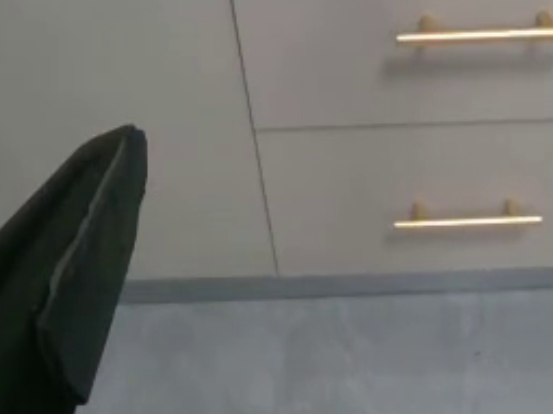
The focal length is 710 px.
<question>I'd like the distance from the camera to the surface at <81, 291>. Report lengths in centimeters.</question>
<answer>10.1</answer>
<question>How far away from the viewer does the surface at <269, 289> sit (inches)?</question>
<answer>34.5</answer>
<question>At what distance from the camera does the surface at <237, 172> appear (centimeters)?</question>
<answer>72.5</answer>
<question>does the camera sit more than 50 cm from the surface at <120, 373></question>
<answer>yes</answer>
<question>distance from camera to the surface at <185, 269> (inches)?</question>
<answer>33.5</answer>
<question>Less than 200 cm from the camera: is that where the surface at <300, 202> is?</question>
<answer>yes</answer>
